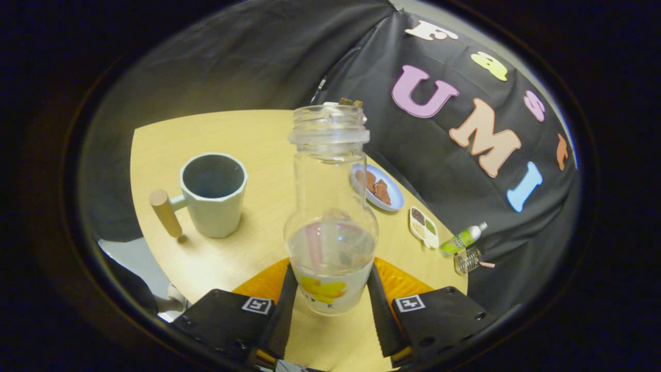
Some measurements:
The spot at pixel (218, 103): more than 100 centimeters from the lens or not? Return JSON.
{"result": false}
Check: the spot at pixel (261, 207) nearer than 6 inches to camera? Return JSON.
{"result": false}
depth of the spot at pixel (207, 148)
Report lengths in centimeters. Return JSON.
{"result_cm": 30.4}
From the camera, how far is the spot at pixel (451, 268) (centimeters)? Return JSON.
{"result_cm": 39.6}
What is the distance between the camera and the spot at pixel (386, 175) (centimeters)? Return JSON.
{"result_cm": 57.4}
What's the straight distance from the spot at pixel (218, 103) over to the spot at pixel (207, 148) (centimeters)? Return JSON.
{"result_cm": 33.4}
